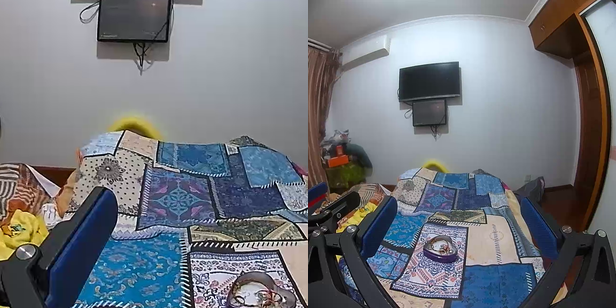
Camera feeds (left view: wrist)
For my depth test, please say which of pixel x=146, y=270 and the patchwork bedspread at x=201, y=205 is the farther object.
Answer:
patchwork bedspread at x=201, y=205
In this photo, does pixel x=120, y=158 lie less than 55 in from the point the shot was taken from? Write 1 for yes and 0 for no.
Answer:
1
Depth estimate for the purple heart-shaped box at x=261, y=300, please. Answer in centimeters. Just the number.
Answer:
37
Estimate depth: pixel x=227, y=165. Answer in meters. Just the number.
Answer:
1.00
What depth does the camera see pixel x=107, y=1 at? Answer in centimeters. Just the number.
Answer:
143
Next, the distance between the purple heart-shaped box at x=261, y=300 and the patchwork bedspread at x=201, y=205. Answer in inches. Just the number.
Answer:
17
